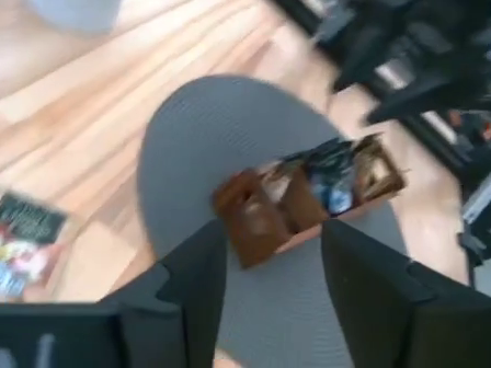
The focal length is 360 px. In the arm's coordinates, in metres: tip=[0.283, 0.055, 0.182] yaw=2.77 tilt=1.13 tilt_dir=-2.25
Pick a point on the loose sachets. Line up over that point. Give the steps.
Loose sachets: pixel (0, 246)
Spot straight below the gripper: (106, 357)
Offset right in the picture ≈ -0.084 m
Offset up in the picture ≈ 0.054 m
Picture right, in the arm's axes = (cos(yaw), sin(yaw)) = (cos(2.77), sin(2.77)) = (-0.932, 0.363)
Picture up, in the arm's axes = (-sin(yaw), cos(yaw)) = (-0.363, -0.932)
Move = offset right · picture right + offset up · picture up = -0.084 · (-0.932, 0.363) + 0.054 · (-0.363, -0.932) = (0.059, -0.081) m
New position = tip + move = (0.283, 0.055) + (0.059, -0.081) = (0.342, -0.026) m
Length of the move = √(0.059² + (-0.081)²) = 0.100 m
Lined up to begin with (within 0.02 m)? 0.100 ≥ 0.02, so no
